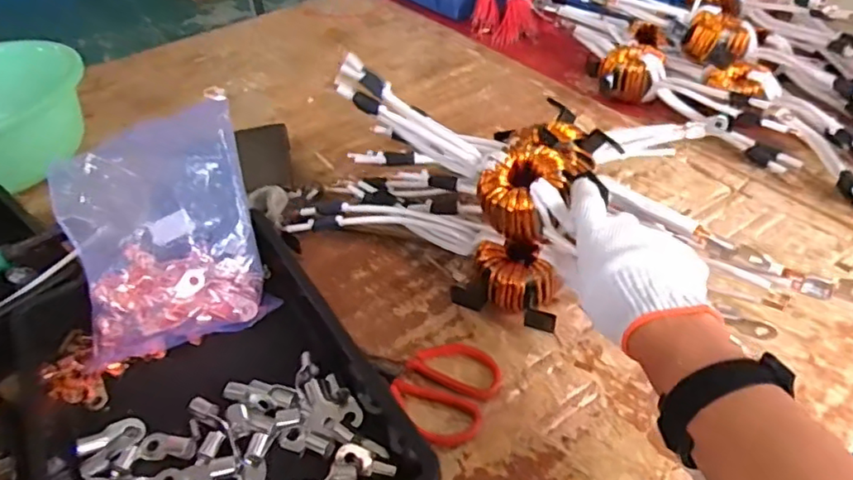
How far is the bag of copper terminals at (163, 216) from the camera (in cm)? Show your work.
Edge pixels: (137, 124), (193, 344)
Physical size ≈ 21.8 cm
Apparent size = √((193 - 137)² + (344 - 124)²) = 227 px
Focal length ≈ 590 px
Depth = focal length × physical size / apparent size = 590 × 21.8 / 227 = 56.7 cm
